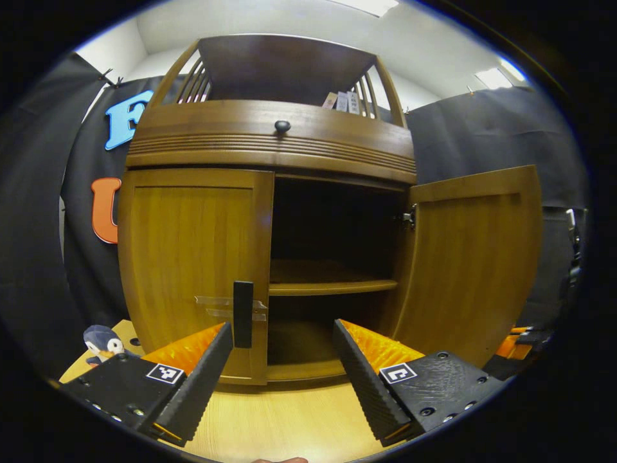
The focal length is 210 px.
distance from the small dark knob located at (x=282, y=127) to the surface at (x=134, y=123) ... 76.6 centimeters
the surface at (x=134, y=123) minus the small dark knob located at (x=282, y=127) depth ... 20.7 centimeters
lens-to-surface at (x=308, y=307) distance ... 67.6 centimeters
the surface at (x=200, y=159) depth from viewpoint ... 26.5 centimeters
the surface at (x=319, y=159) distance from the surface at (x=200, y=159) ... 18.7 centimeters
